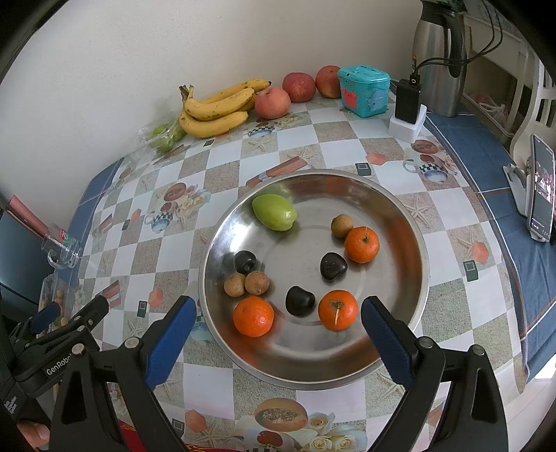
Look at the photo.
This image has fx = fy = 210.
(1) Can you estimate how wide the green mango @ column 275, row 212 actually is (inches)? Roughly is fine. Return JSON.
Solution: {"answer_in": 2}
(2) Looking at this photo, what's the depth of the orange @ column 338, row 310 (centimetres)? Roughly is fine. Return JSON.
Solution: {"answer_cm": 17}
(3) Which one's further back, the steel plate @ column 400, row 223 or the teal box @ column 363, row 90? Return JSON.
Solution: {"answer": "teal box"}
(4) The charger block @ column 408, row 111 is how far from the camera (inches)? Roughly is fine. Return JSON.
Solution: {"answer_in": 10}
